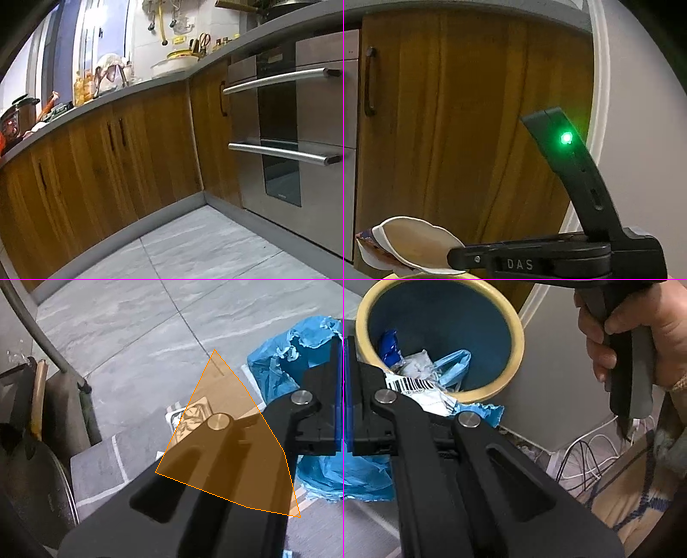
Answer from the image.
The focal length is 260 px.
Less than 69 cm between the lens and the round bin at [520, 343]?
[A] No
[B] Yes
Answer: [B] Yes
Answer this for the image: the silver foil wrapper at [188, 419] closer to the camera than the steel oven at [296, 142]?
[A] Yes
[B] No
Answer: [A] Yes
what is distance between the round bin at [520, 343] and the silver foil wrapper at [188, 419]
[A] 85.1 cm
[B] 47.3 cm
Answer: [B] 47.3 cm
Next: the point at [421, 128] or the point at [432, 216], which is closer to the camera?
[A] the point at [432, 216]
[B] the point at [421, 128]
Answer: [B] the point at [421, 128]
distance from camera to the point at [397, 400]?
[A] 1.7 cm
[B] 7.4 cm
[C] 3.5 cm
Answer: [B] 7.4 cm
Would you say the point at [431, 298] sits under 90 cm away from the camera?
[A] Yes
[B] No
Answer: [A] Yes
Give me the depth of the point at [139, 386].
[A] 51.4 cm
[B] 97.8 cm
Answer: [A] 51.4 cm
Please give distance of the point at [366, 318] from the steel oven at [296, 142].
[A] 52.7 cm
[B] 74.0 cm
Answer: [A] 52.7 cm
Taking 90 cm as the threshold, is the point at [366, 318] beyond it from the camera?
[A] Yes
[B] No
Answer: [B] No
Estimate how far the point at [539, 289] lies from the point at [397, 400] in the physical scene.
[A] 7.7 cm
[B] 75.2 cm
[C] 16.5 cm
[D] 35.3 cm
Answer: [D] 35.3 cm
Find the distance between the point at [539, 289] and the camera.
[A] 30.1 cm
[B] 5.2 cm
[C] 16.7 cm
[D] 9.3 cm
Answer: [A] 30.1 cm
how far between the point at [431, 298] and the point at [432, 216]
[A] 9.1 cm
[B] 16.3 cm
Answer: [B] 16.3 cm
